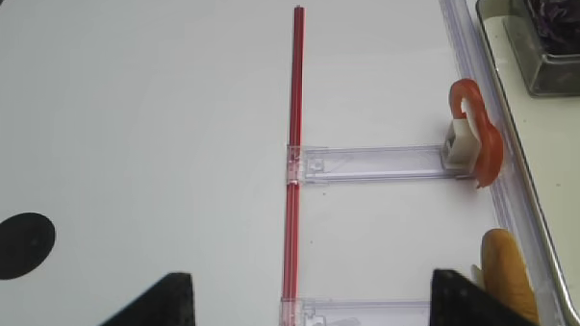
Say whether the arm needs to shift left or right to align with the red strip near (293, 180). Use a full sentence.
To line up with the red strip near (293, 180), the gripper must shift left.
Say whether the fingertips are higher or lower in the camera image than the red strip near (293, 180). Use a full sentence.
In the camera image, the fingertips appear lower than the red strip near (293, 180).
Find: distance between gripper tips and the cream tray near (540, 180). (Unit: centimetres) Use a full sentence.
The cream tray near (540, 180) lies roughly 31.7 centimetres from the fingertips.
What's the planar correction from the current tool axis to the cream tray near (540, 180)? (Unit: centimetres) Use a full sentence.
To line the gripper up with the cream tray near (540, 180) in its own frame, it should move 18.5 centimetres right and 5.6 centimetres down.
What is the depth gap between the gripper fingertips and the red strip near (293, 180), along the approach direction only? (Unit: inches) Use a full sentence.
Depth-wise, along the approach, the red strip near (293, 180) lies in front of the fingers by 10.4 inches.
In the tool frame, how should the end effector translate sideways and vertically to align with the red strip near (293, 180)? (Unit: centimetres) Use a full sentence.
The in-plane displacement from the gripper axis to the red strip near (293, 180) amounts to 1.1 centimetres left and 6.0 centimetres down.
